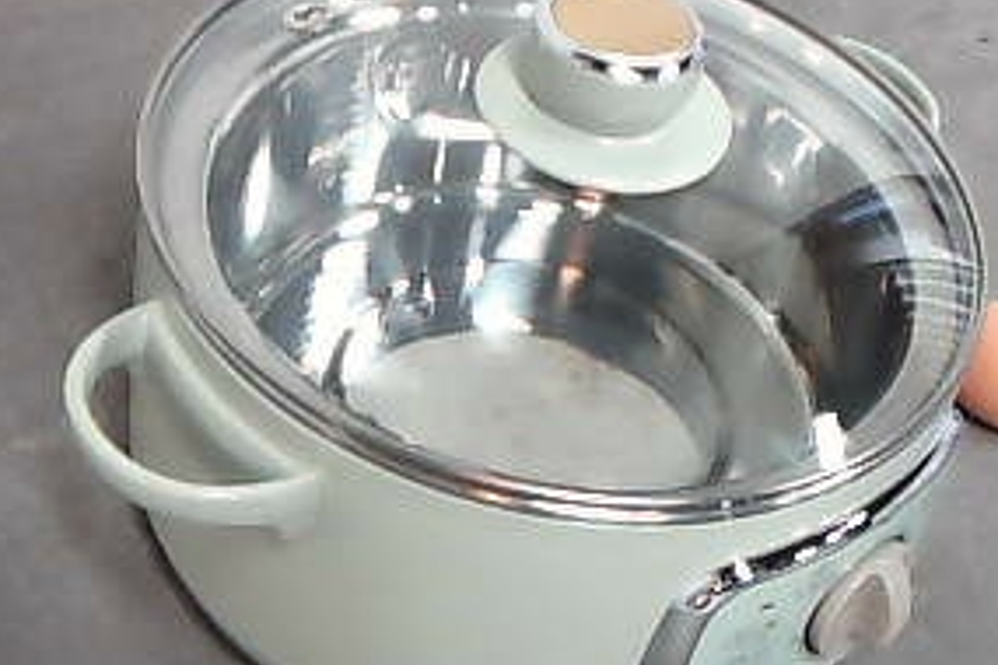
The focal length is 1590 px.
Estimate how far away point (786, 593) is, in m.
0.408
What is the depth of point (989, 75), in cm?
77.8
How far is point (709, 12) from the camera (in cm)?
52.9
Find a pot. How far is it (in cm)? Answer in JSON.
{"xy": [488, 572], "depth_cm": 38.6}
